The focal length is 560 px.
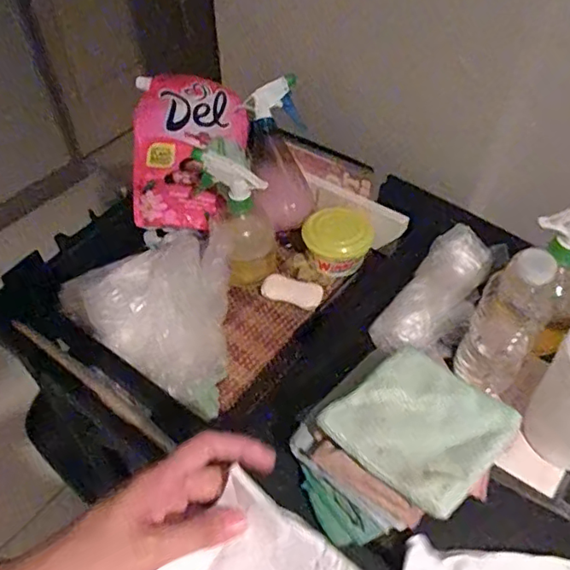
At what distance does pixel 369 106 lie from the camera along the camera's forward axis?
824 millimetres

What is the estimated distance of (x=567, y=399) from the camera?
467 mm

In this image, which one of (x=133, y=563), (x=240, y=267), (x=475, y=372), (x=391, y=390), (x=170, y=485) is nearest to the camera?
(x=133, y=563)

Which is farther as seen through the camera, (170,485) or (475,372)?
(475,372)

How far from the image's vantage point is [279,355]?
725 millimetres

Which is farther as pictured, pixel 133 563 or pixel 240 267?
pixel 240 267

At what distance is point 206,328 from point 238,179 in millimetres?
183

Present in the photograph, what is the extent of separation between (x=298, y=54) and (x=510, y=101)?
1.002 ft

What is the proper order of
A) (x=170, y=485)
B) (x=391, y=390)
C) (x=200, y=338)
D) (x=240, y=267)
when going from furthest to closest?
1. (x=240, y=267)
2. (x=200, y=338)
3. (x=391, y=390)
4. (x=170, y=485)

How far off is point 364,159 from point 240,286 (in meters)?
0.276

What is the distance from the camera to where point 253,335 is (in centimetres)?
74.4

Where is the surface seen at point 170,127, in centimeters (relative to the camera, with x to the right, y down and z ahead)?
(-16.8, -23.0, 82.0)

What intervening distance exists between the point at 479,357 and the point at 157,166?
1.665 ft

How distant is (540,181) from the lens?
30.70 inches

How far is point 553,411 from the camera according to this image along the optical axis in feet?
1.599

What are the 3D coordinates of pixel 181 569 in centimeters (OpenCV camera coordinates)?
(-6.5, 17.9, 35.3)

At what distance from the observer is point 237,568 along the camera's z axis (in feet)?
1.133

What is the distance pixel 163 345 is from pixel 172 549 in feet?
1.196

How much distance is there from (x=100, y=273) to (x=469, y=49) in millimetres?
558

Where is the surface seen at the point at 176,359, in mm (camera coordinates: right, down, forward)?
(-130, 89, 670)

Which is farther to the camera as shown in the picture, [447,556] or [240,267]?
[240,267]

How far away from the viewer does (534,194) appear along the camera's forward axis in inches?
31.10

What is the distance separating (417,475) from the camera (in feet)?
1.337
